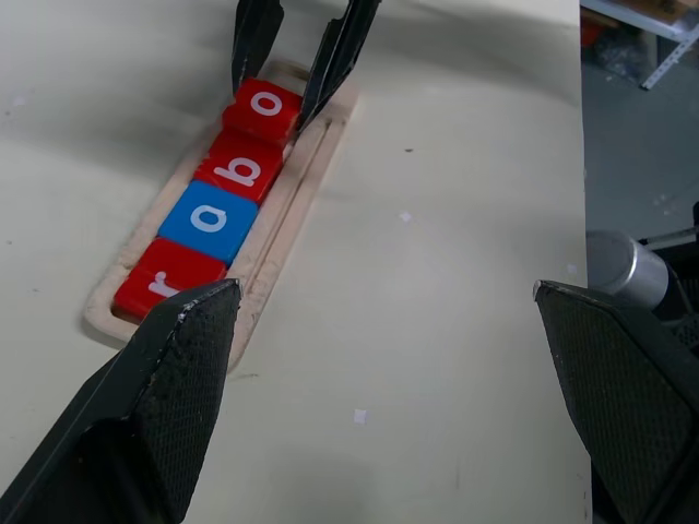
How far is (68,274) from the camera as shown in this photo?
0.520 feet

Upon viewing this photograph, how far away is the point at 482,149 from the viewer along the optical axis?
0.769ft

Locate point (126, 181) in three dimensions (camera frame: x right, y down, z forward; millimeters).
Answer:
(-94, -35, 180)

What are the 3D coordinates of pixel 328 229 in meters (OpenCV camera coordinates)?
(-0.009, -0.015, 0.192)

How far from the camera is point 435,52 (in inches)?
10.34

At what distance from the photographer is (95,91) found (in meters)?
0.197

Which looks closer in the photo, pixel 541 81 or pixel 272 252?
pixel 272 252

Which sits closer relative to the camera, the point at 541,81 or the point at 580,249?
the point at 580,249

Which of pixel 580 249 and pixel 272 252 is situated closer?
pixel 272 252

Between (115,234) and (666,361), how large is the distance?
17.7 cm

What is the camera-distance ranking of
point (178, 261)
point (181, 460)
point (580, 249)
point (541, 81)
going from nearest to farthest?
point (181, 460), point (178, 261), point (580, 249), point (541, 81)

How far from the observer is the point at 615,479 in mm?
73

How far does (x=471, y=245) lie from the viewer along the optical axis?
0.670ft

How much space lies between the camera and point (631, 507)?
68 mm

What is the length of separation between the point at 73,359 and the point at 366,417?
0.104 meters

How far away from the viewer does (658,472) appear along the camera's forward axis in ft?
0.205

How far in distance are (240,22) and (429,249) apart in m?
0.138

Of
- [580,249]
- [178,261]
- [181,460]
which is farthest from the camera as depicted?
[580,249]

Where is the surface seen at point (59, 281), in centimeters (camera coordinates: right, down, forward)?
(-10.6, 0.6, 15.7)

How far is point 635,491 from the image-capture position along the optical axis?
6.8cm

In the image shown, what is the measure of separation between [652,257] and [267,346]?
0.344 metres

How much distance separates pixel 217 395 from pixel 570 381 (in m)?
0.072

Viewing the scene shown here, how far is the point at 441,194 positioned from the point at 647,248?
0.263 meters
